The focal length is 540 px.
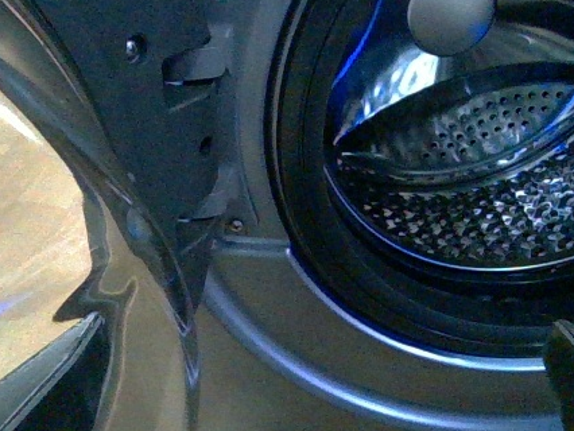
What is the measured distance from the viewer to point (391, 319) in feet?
1.338

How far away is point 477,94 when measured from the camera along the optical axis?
797mm

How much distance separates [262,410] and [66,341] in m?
0.381

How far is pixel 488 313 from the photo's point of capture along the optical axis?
1.411ft

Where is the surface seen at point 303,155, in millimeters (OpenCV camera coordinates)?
(10, -36, 323)

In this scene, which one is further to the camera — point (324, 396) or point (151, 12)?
point (324, 396)

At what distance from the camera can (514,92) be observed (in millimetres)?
800

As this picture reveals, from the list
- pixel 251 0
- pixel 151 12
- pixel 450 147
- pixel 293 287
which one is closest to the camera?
pixel 151 12

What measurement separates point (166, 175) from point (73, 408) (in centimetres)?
17.2

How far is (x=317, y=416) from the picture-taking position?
444 millimetres

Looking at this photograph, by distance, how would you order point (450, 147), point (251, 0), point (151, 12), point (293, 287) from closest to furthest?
point (151, 12), point (251, 0), point (293, 287), point (450, 147)

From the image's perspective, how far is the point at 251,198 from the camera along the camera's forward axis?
0.341 m

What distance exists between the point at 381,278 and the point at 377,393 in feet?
0.351

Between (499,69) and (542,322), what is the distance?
1.613 feet

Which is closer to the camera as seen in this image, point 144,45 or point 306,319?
point 144,45

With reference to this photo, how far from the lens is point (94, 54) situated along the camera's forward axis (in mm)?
184

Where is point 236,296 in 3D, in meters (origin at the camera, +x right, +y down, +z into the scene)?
(-0.036, 0.057, 0.376)

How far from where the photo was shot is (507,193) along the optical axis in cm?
69.0

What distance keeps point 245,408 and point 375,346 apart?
0.120 meters

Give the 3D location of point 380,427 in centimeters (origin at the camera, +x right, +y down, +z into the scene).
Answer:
(8.0, 18.1, 45.3)

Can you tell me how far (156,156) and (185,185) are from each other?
33 mm

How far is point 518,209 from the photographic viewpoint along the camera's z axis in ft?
2.128

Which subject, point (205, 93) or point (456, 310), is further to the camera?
point (456, 310)
